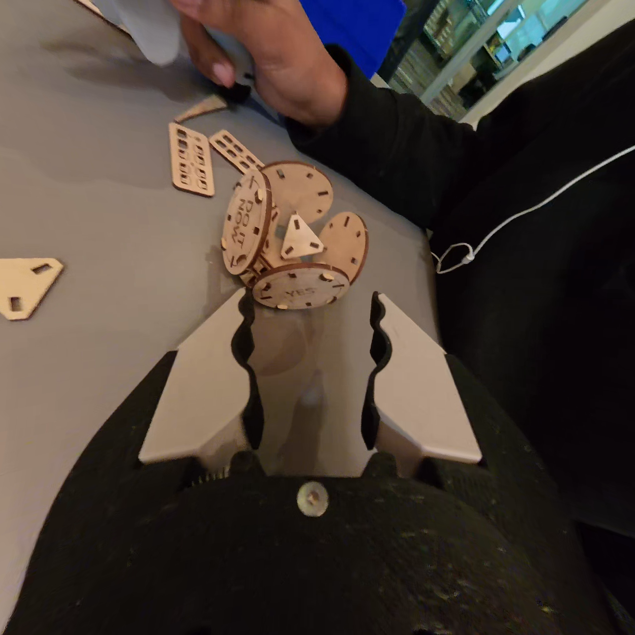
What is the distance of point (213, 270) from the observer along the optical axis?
160 millimetres

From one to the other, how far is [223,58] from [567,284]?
0.29 meters

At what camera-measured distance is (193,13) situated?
135 mm

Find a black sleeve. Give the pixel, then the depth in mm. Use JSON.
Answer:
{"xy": [378, 144], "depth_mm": 254}

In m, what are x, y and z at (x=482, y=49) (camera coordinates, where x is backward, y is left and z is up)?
(-3.648, -2.257, 3.665)

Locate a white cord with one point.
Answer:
(514,217)

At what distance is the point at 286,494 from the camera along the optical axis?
0.05 m

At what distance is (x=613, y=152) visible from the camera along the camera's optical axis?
188 mm

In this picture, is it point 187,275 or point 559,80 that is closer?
point 187,275

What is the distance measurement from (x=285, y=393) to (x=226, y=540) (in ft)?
0.37

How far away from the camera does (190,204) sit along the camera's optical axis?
0.548 feet

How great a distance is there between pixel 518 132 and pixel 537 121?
1.6 cm

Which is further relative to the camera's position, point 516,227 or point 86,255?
point 516,227

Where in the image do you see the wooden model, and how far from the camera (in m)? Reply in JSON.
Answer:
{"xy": [292, 237], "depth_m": 0.154}

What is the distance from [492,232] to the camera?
0.24m

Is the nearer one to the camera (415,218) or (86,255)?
(86,255)

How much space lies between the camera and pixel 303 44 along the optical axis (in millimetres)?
181

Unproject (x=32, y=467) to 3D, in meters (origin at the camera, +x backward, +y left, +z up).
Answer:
(-0.093, 0.099, -0.052)

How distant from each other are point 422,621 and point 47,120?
23.2 cm

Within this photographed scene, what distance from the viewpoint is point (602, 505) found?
0.18 meters
